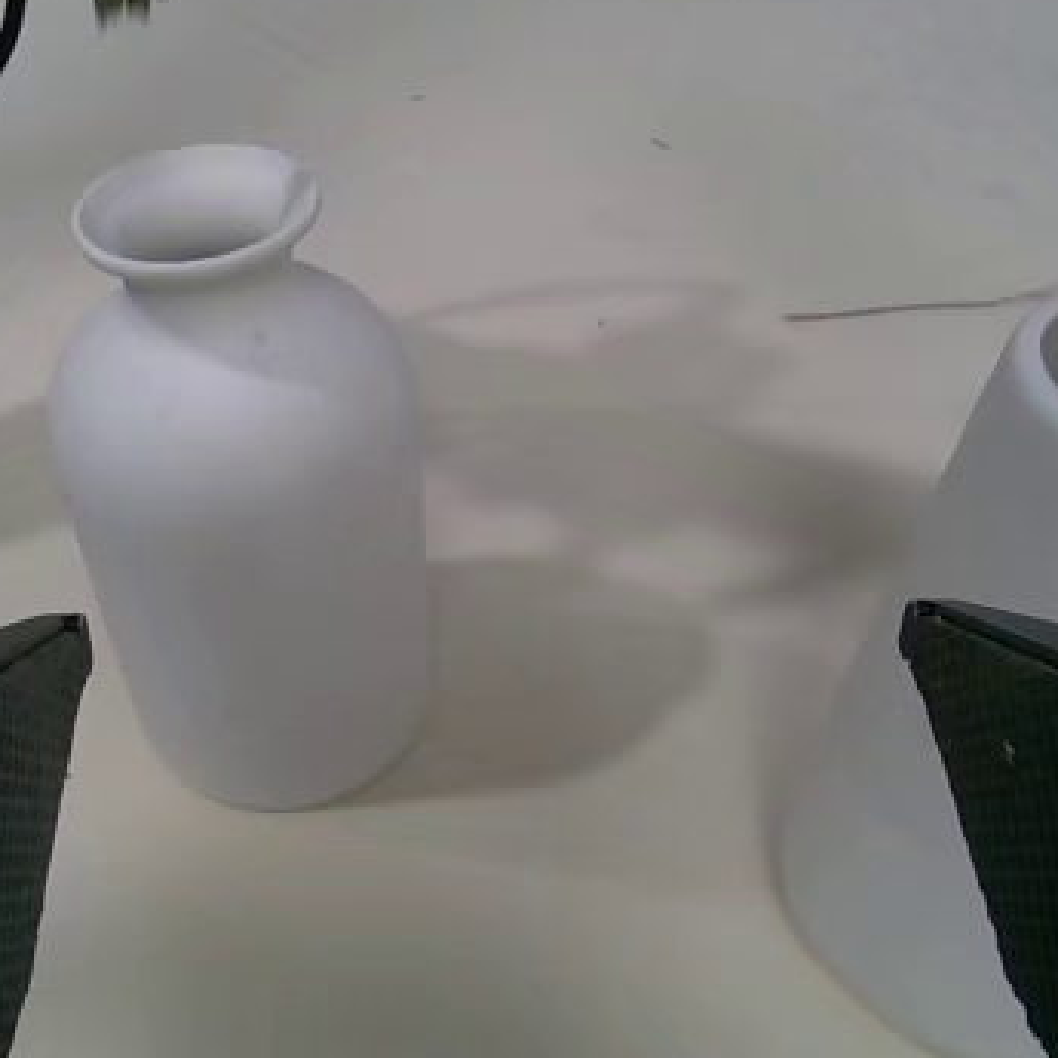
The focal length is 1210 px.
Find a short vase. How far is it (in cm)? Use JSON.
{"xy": [249, 547], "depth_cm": 23.4}
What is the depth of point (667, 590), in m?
0.339
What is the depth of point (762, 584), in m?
0.339
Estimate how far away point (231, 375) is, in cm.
22.0
